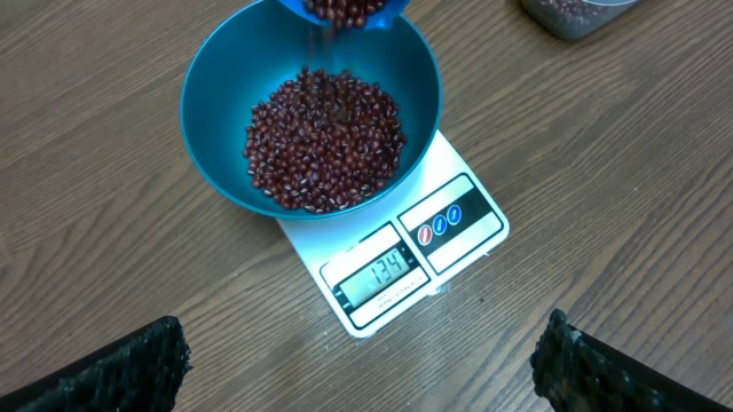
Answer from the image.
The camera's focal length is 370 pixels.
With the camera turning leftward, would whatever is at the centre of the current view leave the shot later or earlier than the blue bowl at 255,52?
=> earlier
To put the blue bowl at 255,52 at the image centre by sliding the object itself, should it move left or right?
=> right
